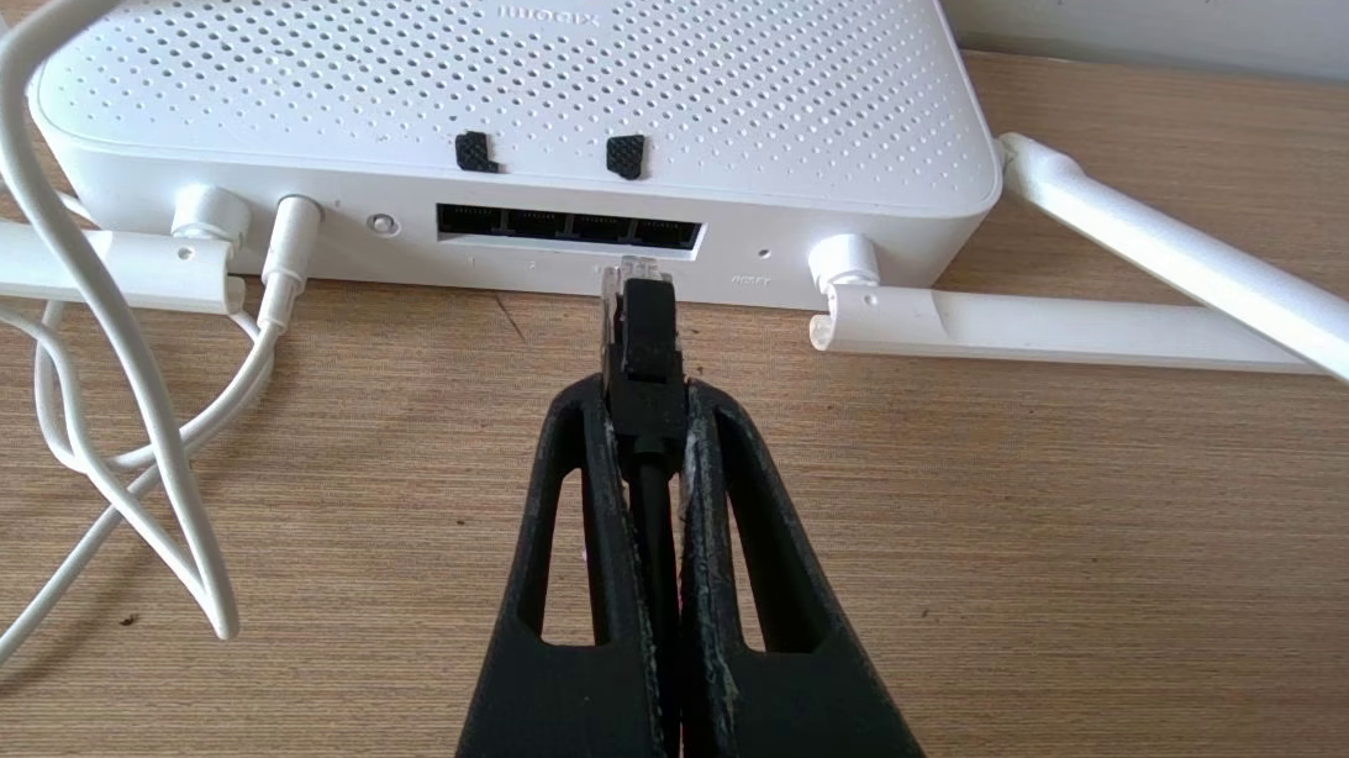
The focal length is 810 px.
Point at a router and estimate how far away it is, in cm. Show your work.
Pixel: (527, 131)
Edges: (51, 147), (996, 147)
Size in pixels = 996 − 51 = 945 px
Actual size ≈ 19.0 cm
Depth = focal length × actual size / size in pixels = 810 × 19.0 / 945 = 16.3 cm
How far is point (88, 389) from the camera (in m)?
0.158
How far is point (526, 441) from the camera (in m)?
0.163
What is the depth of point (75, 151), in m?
0.148
